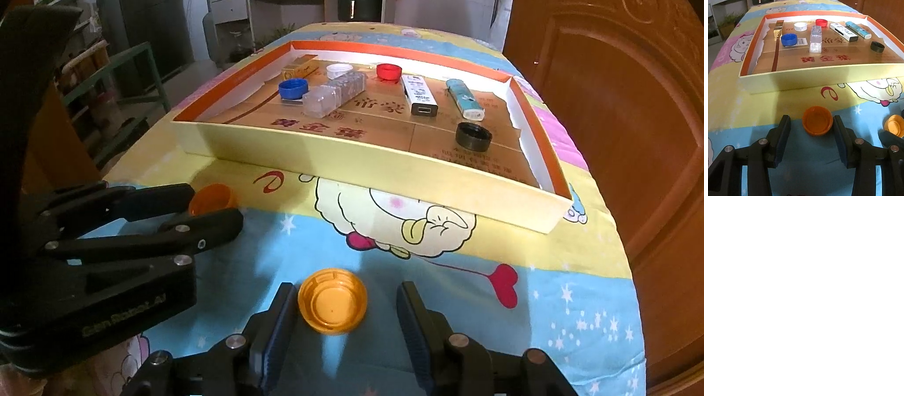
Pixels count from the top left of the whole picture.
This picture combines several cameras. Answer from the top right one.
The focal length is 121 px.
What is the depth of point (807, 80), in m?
0.143
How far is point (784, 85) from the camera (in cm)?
14.1
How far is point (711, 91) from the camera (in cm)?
14.3
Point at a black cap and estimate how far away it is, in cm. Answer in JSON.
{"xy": [877, 46], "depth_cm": 20.8}
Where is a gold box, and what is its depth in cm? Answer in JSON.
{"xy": [778, 31], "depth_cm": 22.3}
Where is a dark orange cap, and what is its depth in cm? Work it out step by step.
Position in the image: (817, 120)
Edges: (816, 105), (818, 136)
Span in the image = sqrt((818 - 816)^2 + (136 - 105)^2) = 31 px
Real span: about 3.1 cm
Distance = focal length * real span / span in the image = 121 * 3.1 / 31 = 12.1 cm
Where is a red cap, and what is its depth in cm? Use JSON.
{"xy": [821, 22], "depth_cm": 26.4}
